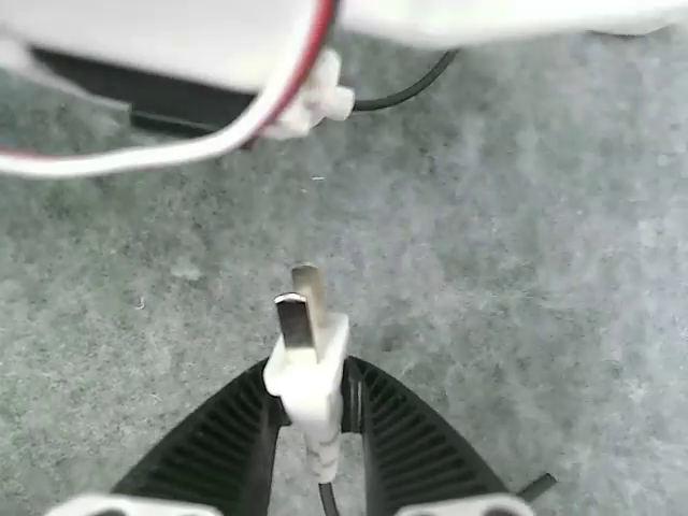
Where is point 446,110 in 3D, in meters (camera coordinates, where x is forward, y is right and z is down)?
(0.169, 0.032, -0.052)

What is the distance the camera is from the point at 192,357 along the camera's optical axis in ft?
0.54

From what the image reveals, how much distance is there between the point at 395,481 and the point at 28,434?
5.49 inches

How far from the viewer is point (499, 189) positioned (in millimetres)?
176

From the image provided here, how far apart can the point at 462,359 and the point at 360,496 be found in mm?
64

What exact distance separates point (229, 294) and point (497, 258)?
0.317ft

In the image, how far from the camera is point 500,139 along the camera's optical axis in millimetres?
173

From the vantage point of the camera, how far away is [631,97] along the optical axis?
18.2 cm

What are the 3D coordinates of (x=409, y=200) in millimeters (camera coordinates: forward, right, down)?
(170, 19, -20)

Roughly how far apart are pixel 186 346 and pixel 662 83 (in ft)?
0.65

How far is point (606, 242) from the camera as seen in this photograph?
18.6 cm

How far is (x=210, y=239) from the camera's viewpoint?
16.1 cm

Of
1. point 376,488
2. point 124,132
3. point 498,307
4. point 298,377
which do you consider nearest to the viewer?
point 376,488

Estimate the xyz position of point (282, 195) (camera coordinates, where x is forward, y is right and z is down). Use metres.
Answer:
(0.163, -0.025, -0.021)

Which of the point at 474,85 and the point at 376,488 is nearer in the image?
the point at 376,488

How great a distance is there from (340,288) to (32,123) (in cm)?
10.9

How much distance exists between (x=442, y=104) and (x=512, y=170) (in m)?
0.04

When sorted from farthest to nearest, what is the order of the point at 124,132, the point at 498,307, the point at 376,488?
the point at 498,307, the point at 124,132, the point at 376,488

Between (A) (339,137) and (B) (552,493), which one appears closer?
(A) (339,137)

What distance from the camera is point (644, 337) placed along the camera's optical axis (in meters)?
0.19

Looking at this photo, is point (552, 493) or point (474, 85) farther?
point (552, 493)

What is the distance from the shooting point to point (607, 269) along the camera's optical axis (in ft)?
0.62

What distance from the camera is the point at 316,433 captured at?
11.6 cm
